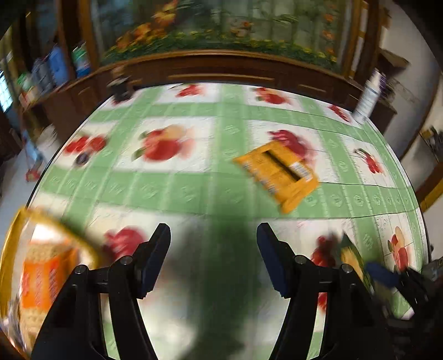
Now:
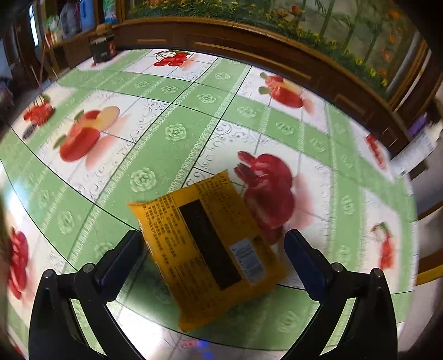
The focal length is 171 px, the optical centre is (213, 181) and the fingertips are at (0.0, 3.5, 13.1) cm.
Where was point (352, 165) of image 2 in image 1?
[326, 124]
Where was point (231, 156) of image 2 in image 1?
[266, 134]
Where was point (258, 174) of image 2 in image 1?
[283, 139]
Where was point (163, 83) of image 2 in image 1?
[198, 106]
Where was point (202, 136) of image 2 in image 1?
[246, 129]
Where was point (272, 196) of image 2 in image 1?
[294, 146]
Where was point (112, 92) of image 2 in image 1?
[164, 116]
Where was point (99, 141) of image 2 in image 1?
[182, 144]
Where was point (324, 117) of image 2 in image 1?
[299, 103]
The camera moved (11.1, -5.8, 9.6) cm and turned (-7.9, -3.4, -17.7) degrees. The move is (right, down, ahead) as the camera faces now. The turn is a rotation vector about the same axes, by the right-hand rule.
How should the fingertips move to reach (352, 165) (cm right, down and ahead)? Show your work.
In image 1: (326, 124)
Lens distortion: too large to triangulate
Depth by eye ≈ 17.1 cm
Right of the camera ≈ 18.5 cm
Down from the camera ≈ -2.2 cm
Offset = (right, down, depth) - fingertips = (18.5, -2.2, 17.1) - (0.0, 3.5, 13.1) = (18.5, -5.7, 4.0) cm
Would the fingertips close on that exact spot? no
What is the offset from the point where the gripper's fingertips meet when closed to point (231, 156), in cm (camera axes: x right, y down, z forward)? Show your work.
In image 1: (266, 134)
Lens distortion: too large to triangulate
Depth by eye ≈ 15.2 cm
Right of the camera = (x - centre x) · depth / focal length = (231 - 213) · 15.2 / 171 = 1.6 cm
Down from the camera = (y - centre y) · depth / focal length = (156 - 181) · 15.2 / 171 = -2.2 cm
Offset = (right, down, depth) - fingertips = (1.6, -2.2, 15.2) - (0.0, 3.5, 13.1) = (1.6, -5.7, 2.1) cm
Would the fingertips close on that exact spot? no
